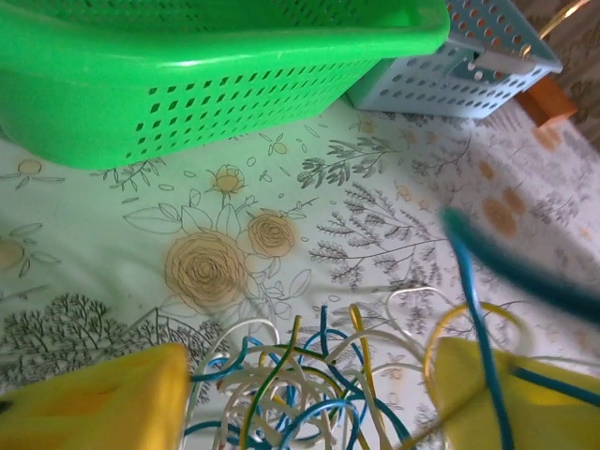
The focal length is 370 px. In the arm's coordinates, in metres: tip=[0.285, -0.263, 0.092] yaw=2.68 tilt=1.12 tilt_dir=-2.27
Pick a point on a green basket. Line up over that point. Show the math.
Green basket: pixel (111, 83)
Where the gripper would land: (237, 400)
Gap right in the image ≈ -0.062 m
Gap up in the image ≈ 0.053 m
Image right, in the arm's axes = (cos(yaw), sin(yaw)) = (cos(2.68), sin(2.68)) = (-0.895, 0.445)
Image up, in the arm's axes = (-sin(yaw), cos(yaw)) = (-0.445, -0.895)
Move = gap right × image right + gap up × image up = -0.062 × (-0.895, 0.445) + 0.053 × (-0.445, -0.895) = (0.032, -0.075) m
Goal = tip + move = (0.285, -0.263) + (0.032, -0.075) = (0.317, -0.338) m
Distance to move = √(0.032² + (-0.075)²) = 0.082 m
Lined up already (within 0.02 m)? 0.082 ≥ 0.02, so no
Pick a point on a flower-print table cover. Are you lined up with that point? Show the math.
Flower-print table cover: pixel (279, 222)
Where the gripper would land: (237, 400)
Gap right in the image ≈ 0.018 m
Gap up in the image ≈ 0.094 m
Image right, in the arm's axes = (cos(yaw), sin(yaw)) = (cos(2.68), sin(2.68)) = (-0.895, 0.445)
Image up, in the arm's axes = (-sin(yaw), cos(yaw)) = (-0.445, -0.895)
Move = gap right × image right + gap up × image up = 0.018 × (-0.895, 0.445) + 0.094 × (-0.445, -0.895) = (-0.058, -0.076) m
Goal = tip + move = (0.285, -0.263) + (-0.058, -0.076) = (0.227, -0.339) m
Distance to move = √((-0.058)² + (-0.076)²) = 0.096 m
Lined up (within 0.02 m)? 0.096 ≥ 0.02, so no
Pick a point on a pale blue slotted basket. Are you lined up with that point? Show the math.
Pale blue slotted basket: pixel (492, 56)
Where the gripper would land: (237, 400)
Gap right in the image ≈ 0.146 m
Gap up in the image ≈ 0.226 m
Image right, in the arm's axes = (cos(yaw), sin(yaw)) = (cos(2.68), sin(2.68)) = (-0.895, 0.445)
Image up, in the arm's axes = (-sin(yaw), cos(yaw)) = (-0.445, -0.895)
Move = gap right × image right + gap up × image up = 0.146 × (-0.895, 0.445) + 0.226 × (-0.445, -0.895) = (-0.231, -0.137) m
Goal = tip + move = (0.285, -0.263) + (-0.231, -0.137) = (0.054, -0.400) m
Distance to move = √((-0.231)² + (-0.137)²) = 0.269 m
Lined up (within 0.02 m)? 0.269 ≥ 0.02, so no
